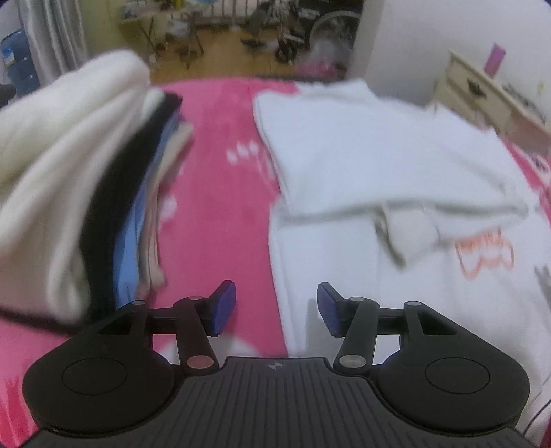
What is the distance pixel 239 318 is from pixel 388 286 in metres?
0.130

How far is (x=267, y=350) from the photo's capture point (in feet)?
0.569

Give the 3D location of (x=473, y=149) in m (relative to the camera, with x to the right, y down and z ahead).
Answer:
(0.336, -0.134, 0.333)

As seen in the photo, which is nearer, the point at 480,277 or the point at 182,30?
the point at 480,277

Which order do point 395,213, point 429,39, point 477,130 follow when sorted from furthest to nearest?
point 429,39 > point 477,130 > point 395,213

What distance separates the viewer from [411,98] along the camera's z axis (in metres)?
1.178

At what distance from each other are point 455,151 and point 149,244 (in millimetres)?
422

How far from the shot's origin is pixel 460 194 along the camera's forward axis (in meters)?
0.266

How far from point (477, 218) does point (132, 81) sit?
40.4cm

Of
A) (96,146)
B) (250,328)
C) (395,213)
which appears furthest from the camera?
(395,213)

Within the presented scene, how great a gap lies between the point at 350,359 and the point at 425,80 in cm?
151.5

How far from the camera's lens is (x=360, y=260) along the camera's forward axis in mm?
216

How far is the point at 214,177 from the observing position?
25.0 centimetres

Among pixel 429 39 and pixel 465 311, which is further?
pixel 429 39

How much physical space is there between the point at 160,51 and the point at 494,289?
244.4cm

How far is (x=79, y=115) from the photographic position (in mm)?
117

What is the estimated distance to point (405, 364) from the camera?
56 millimetres

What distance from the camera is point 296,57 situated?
1.427 metres

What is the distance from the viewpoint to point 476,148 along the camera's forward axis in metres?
0.336

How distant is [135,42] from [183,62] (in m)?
0.419

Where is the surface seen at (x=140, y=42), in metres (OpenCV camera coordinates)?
(-0.986, -1.327, 1.296)

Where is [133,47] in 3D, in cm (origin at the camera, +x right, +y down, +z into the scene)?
(-100.4, -124.9, 125.1)

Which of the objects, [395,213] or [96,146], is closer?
[96,146]
